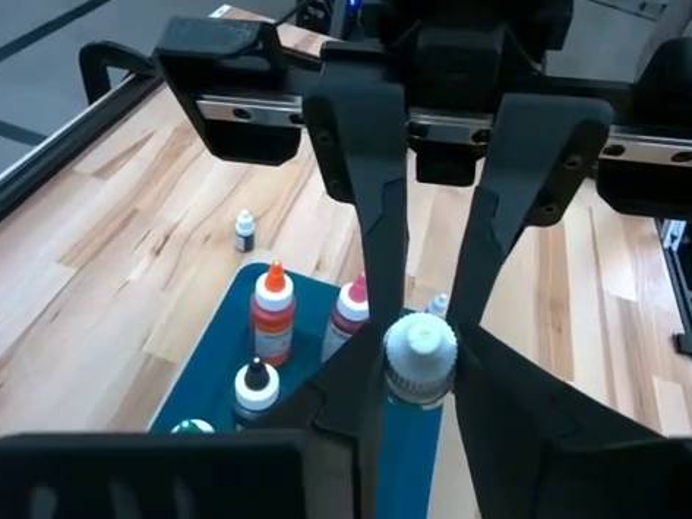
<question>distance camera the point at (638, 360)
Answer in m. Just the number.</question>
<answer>0.483</answer>
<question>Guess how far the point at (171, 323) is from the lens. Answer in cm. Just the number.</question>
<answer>43.1</answer>
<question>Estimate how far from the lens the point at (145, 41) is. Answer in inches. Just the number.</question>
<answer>96.3</answer>
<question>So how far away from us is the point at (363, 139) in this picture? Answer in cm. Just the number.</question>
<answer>13.3</answer>
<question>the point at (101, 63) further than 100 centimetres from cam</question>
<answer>no</answer>
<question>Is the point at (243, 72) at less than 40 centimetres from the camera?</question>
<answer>yes</answer>
